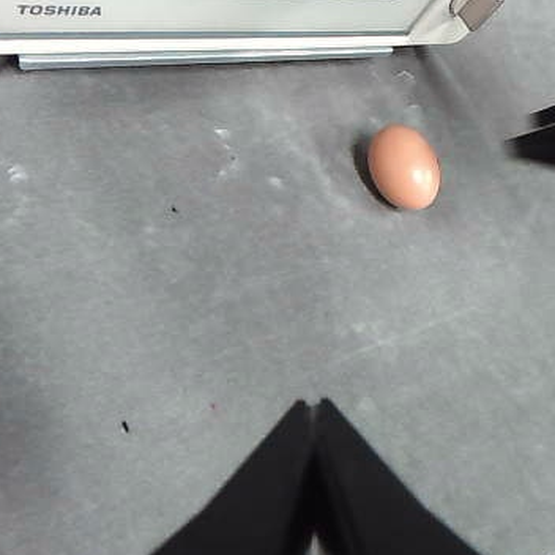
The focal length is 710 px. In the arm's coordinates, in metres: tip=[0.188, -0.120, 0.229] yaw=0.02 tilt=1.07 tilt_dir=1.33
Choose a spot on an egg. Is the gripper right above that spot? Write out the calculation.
Egg: pixel (406, 169)
Where the gripper would land: below the picture
Gap right in the picture ≈ 0.145 m
Gap up in the picture ≈ 0.264 m
Picture right, in the arm's axes = (cos(yaw), sin(yaw)) = (cos(0.02), sin(0.02)) = (1.000, 0.020)
Picture up, in the arm's axes = (-sin(yaw), cos(yaw)) = (-0.020, 1.000)
Move = gap right × picture right + gap up × picture up = 0.145 × (1.000, 0.020) + 0.264 × (-0.020, 1.000) = (0.140, 0.267) m
New position = tip + move = (0.188, -0.120) + (0.140, 0.267) = (0.328, 0.147) m
Length of the move = √(0.140² + 0.267²) = 0.301 m
Lined up (within 0.02 m)? 0.301 ≥ 0.02, so no
